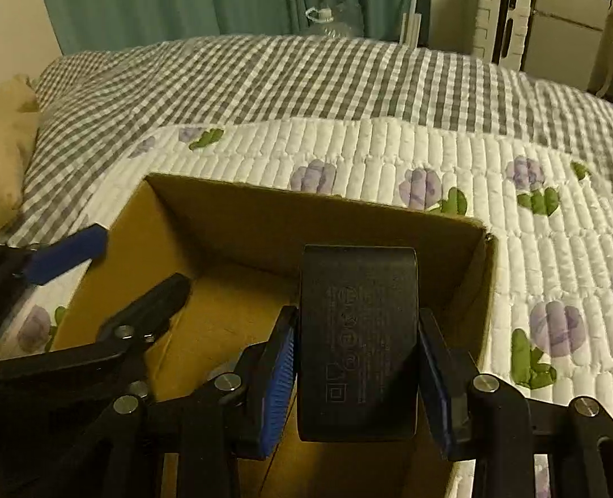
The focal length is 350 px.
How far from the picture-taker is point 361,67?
40.7 centimetres

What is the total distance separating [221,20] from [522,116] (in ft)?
5.028

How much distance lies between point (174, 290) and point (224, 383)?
0.274 feet

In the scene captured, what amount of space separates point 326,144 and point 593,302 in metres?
0.285

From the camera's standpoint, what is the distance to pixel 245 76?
44.5cm

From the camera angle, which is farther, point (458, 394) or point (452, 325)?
point (452, 325)

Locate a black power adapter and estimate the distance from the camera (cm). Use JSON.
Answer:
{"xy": [357, 343], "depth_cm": 10.3}

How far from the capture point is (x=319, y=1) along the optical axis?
1818 mm

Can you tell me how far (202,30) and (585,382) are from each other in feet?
5.409

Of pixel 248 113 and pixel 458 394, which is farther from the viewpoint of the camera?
pixel 248 113

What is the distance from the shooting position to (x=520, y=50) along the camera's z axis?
4.112 ft

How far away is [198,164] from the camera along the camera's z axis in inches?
14.50

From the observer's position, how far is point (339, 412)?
9.9 centimetres

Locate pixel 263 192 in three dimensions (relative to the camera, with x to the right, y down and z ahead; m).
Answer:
(-0.024, -0.031, 0.190)

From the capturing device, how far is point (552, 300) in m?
0.211

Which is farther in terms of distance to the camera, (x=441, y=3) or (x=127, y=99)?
(x=441, y=3)

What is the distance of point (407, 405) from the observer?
96 mm

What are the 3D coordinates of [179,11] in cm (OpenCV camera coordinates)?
(-55.0, -92.9, 110.6)
